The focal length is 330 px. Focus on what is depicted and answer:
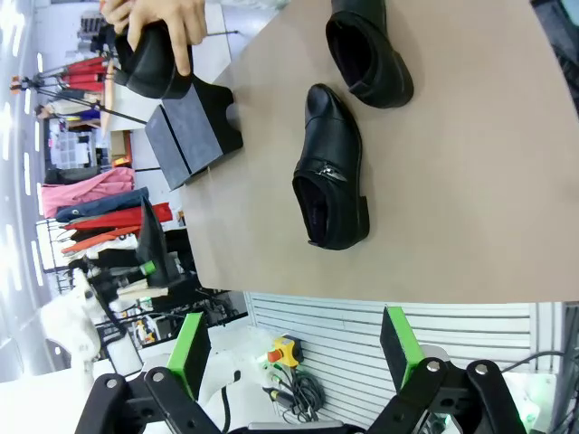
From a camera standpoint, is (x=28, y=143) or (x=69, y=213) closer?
(x=69, y=213)

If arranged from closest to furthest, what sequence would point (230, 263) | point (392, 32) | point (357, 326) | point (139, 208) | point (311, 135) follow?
point (392, 32) → point (311, 135) → point (357, 326) → point (230, 263) → point (139, 208)

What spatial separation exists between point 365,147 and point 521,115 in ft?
0.814

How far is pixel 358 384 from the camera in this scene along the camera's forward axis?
0.810 meters

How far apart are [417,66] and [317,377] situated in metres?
0.899

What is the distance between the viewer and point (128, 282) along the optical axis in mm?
800

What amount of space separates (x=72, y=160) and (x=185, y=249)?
14.128 feet

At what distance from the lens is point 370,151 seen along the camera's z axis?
493 mm

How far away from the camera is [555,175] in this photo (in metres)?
0.281

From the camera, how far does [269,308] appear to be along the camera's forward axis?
110.2 cm

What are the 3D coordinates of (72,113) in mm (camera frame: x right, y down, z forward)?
(-3139, -1583, 3857)

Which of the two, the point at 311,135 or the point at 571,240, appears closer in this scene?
the point at 571,240

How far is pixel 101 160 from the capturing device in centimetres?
596.8

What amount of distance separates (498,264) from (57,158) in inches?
245.56

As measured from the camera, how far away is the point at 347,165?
0.486m

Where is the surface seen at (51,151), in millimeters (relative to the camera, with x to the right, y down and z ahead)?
(-4142, -1239, 4565)

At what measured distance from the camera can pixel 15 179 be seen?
3570mm
